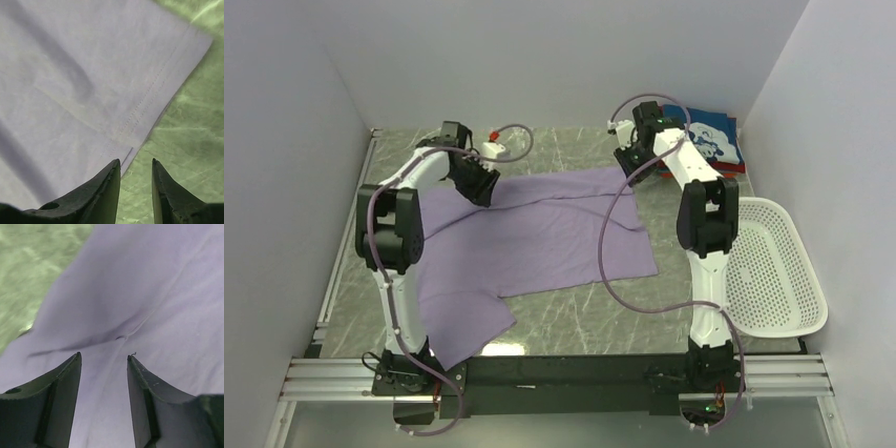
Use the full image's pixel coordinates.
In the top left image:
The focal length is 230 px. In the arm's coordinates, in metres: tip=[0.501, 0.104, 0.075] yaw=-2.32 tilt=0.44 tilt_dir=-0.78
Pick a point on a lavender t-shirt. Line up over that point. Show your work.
Lavender t-shirt: at (52, 93)
Going straight down, the gripper lands at: (137, 132)
Error right in the image: about -0.068 m
Error up in the image: about 0.035 m
Image right, in the arm's axes = (cos(yaw), sin(yaw)) = (cos(-2.32), sin(-2.32)) = (-0.681, -0.732)
Image up, in the arm's axes = (-sin(yaw), cos(yaw)) = (0.732, -0.681)
Move = error right * image right + error up * image up = -0.068 * (-0.681, -0.732) + 0.035 * (0.732, -0.681) = (0.072, 0.026) m
Target = tip + move = (0.501, 0.104) + (0.072, 0.026) = (0.573, 0.130) m
Distance to move = sqrt(0.072^2 + 0.026^2) = 0.077 m
Already lined up (within 0.02 m)? 0.077 >= 0.02, so no
